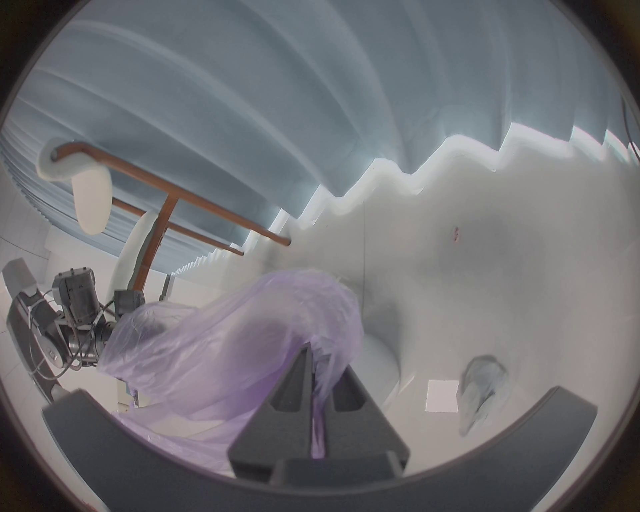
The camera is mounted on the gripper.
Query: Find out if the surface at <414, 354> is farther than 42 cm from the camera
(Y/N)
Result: N.
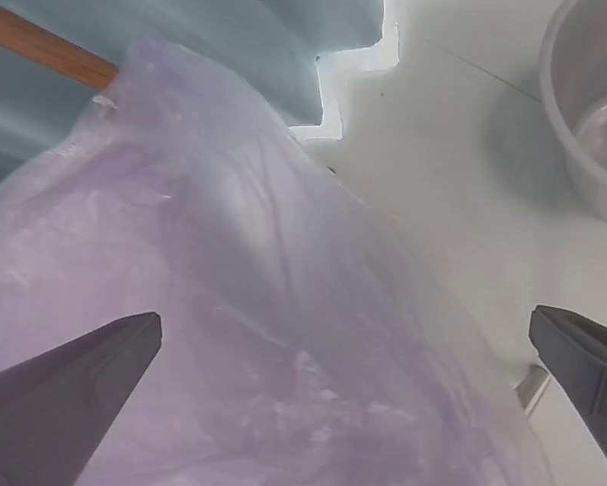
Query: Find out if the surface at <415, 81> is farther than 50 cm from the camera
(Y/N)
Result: Y.
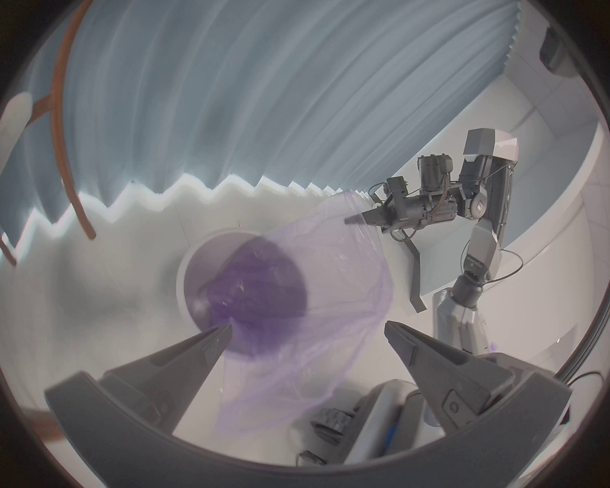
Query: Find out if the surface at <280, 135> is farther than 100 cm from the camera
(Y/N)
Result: N.
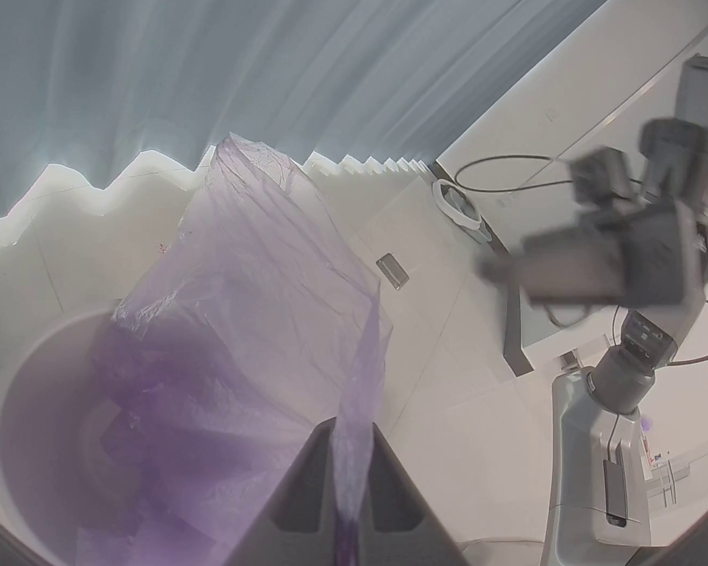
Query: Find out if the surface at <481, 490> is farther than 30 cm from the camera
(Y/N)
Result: Y.
